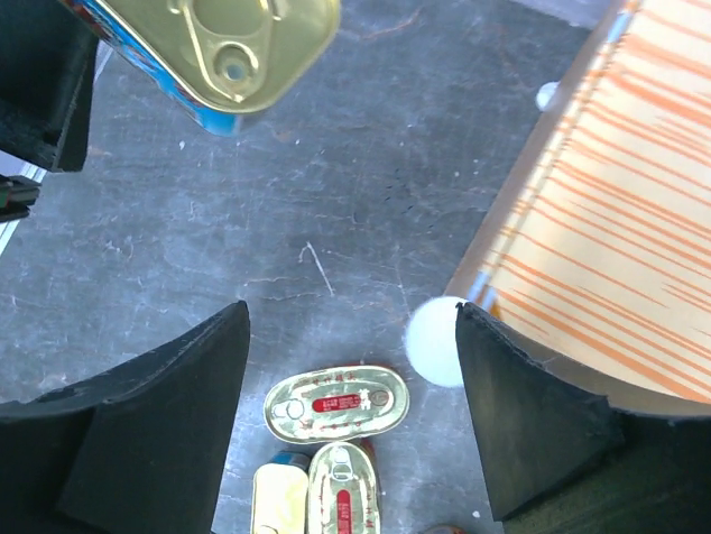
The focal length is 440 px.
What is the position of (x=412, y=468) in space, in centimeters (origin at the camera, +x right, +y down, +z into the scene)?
(6.0, 21.5, 46.4)

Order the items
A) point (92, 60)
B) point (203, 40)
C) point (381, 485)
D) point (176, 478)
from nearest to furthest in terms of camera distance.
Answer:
point (176, 478) < point (203, 40) < point (92, 60) < point (381, 485)

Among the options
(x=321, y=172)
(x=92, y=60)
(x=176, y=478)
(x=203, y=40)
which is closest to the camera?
(x=176, y=478)

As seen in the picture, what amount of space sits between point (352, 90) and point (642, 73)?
0.385m

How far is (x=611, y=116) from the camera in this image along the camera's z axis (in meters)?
0.184

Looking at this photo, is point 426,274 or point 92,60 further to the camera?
point 426,274

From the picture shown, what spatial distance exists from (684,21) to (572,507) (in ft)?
0.688

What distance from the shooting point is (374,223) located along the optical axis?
0.501 meters

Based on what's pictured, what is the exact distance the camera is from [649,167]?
179mm

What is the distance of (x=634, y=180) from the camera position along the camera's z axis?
0.180m

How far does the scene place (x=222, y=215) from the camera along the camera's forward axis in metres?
0.519

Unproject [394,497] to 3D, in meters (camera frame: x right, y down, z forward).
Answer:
(0.041, 0.245, 0.462)

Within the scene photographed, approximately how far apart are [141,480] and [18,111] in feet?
0.511

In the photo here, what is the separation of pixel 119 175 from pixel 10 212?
42.0 centimetres

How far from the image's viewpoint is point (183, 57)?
0.392 feet

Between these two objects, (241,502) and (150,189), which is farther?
(150,189)

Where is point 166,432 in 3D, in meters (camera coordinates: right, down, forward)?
(-0.037, 0.033, 0.086)

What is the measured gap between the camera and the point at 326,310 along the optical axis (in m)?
0.494

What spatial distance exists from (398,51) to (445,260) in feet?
0.854

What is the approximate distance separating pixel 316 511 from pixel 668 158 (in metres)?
0.414

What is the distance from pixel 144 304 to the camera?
514 millimetres

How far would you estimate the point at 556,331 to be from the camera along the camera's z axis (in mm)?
175

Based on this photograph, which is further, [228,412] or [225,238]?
[225,238]
